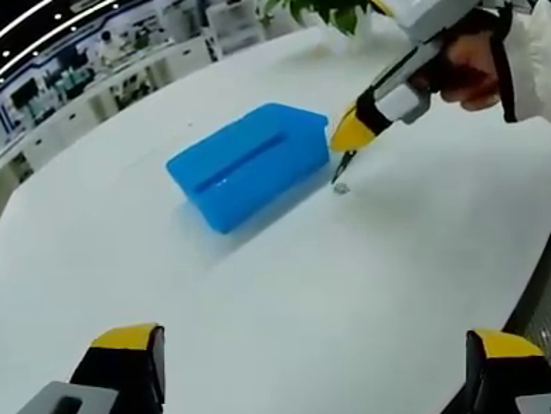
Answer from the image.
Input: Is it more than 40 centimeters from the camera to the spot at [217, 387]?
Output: No.
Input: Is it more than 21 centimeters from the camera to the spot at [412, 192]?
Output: Yes.
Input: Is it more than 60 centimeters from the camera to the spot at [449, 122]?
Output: No.
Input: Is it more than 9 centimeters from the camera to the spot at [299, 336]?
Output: Yes.
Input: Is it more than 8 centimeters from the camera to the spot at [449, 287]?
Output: Yes.
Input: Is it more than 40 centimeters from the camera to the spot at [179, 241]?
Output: No.
